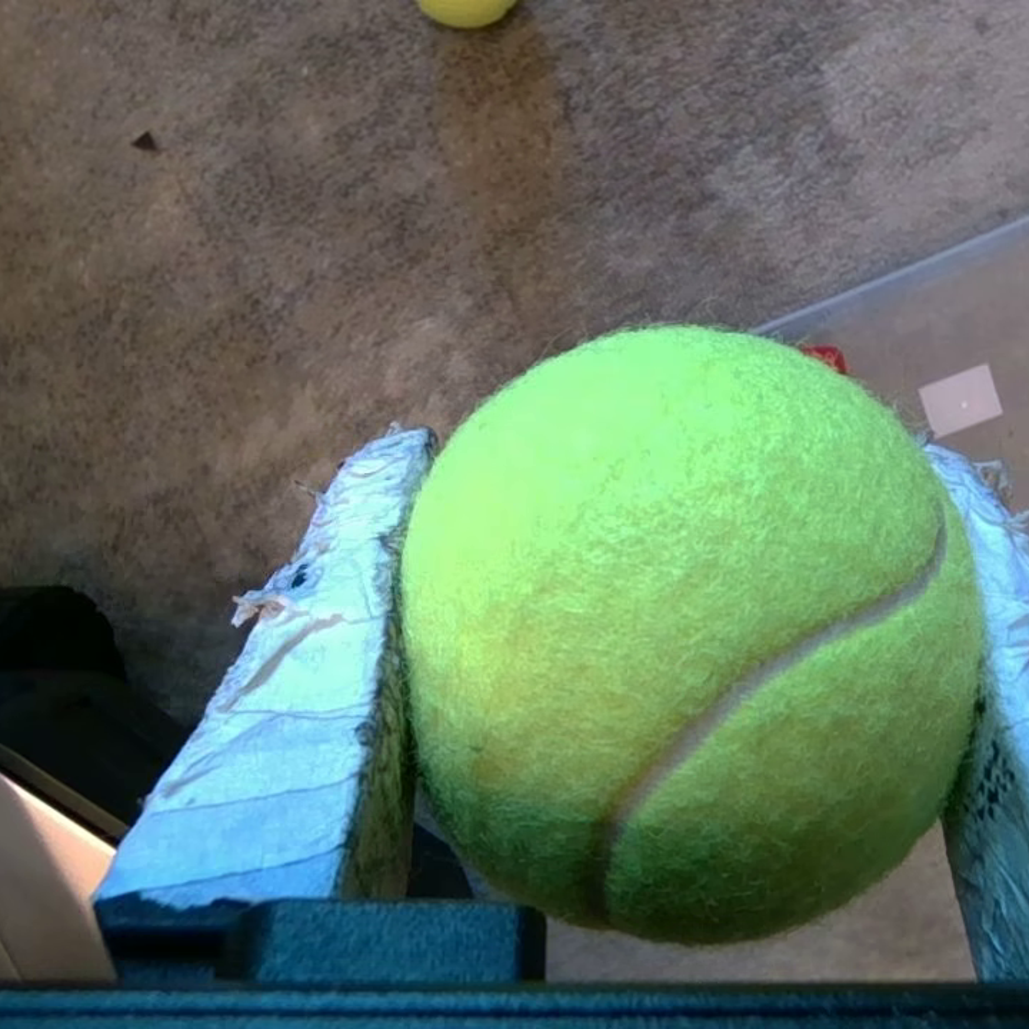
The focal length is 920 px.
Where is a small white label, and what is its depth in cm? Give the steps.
Pixel: (959, 398)
Edges: (925, 414), (994, 388)
Apparent size = sqrt((994 - 925)^2 + (414 - 388)^2) = 74 px
Real size: about 4.0 cm
Distance from the camera = focal length * real size / apparent size = 920 * 4.0 / 74 = 49.7 cm
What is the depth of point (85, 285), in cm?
52.2
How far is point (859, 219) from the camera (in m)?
0.503
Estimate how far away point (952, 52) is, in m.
0.486
